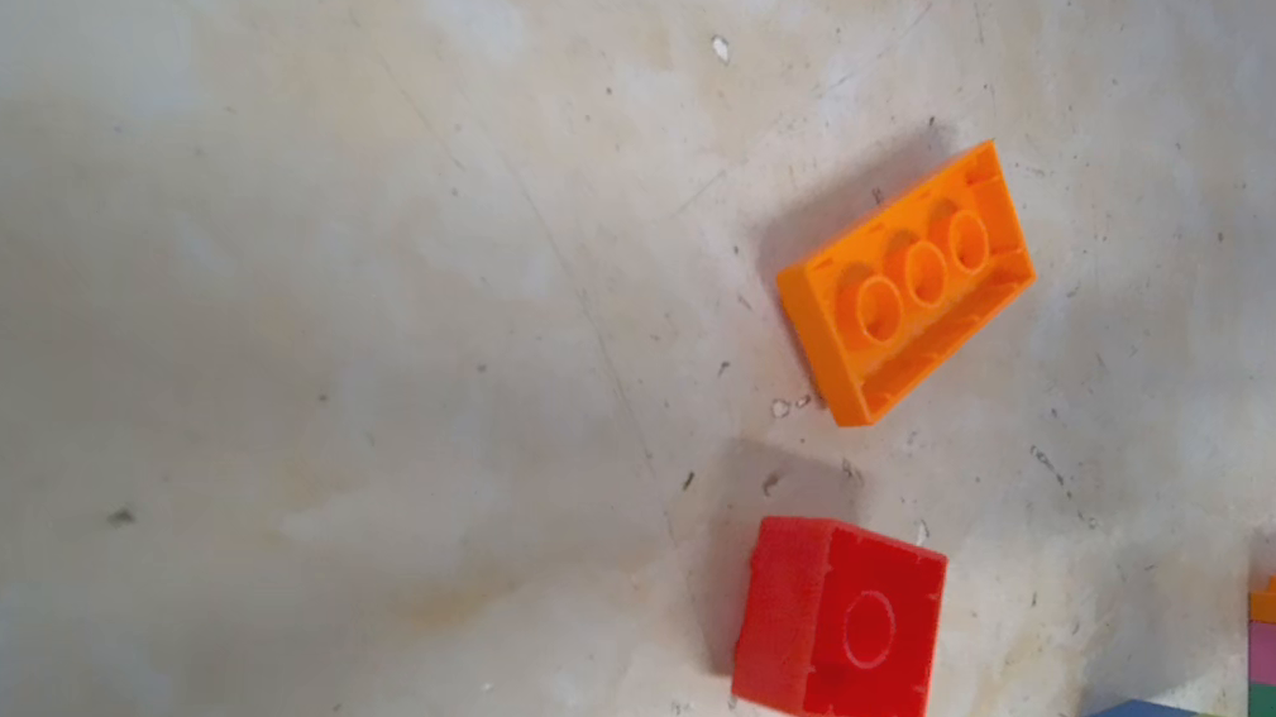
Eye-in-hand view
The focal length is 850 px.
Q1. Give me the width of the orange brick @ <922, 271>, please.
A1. 3.2 cm.

